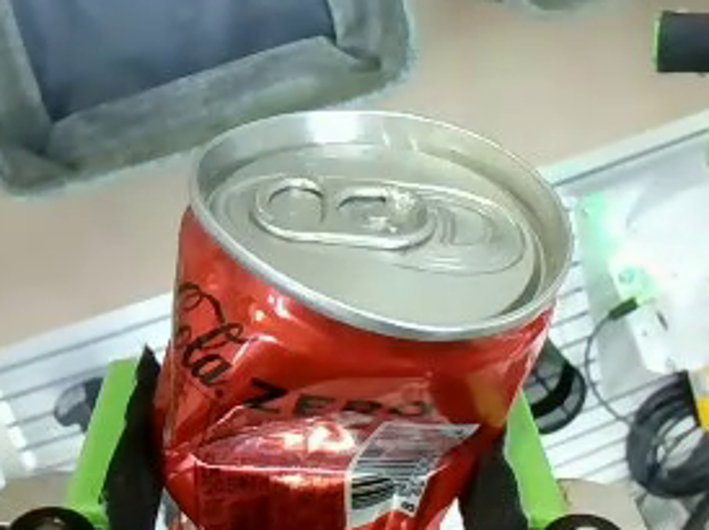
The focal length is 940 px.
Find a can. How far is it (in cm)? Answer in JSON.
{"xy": [345, 378], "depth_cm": 11.1}
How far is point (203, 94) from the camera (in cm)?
63.9
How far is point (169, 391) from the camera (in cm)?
12.7
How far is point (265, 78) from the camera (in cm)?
64.0
